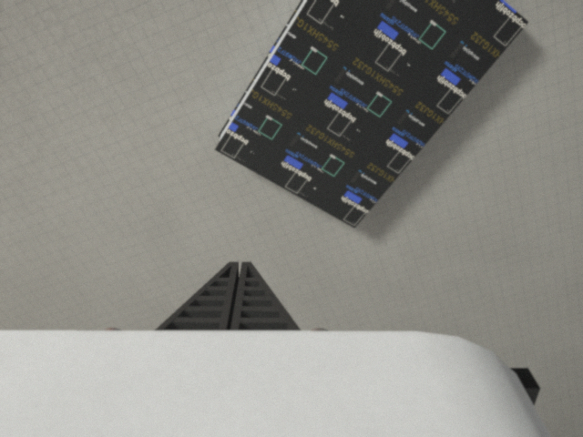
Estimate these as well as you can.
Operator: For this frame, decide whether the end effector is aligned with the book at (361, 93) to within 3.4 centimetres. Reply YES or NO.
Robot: NO
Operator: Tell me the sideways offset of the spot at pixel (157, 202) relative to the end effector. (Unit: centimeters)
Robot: left by 8.4
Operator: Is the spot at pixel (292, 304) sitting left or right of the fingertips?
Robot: right
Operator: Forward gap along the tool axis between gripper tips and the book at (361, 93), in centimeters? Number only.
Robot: 20.1
